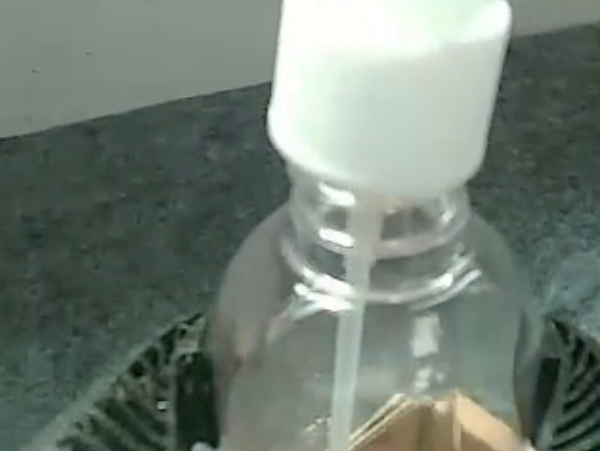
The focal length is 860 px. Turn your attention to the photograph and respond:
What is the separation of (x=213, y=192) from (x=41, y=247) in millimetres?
51

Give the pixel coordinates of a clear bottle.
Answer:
(375, 300)

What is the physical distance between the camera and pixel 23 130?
28.9 cm

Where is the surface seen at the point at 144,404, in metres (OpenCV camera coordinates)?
(-0.017, 0.020, 0.101)

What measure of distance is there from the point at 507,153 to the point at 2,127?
16.3 cm

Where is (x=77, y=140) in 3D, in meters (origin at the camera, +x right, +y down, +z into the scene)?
(-0.072, -0.028, 0.284)

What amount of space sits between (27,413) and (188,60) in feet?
0.408

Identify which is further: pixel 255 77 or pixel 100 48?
pixel 255 77

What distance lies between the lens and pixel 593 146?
26.9 centimetres

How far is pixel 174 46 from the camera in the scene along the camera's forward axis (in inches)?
11.07

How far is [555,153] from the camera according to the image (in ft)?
0.879

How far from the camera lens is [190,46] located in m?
0.283

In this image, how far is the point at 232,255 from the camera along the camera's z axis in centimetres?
24.7

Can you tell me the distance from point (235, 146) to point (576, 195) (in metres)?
0.108

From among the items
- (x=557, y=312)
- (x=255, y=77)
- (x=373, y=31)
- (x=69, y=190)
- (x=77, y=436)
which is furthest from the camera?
(x=255, y=77)

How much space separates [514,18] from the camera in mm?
308

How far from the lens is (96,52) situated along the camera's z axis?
0.275 metres

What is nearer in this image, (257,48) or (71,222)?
(71,222)
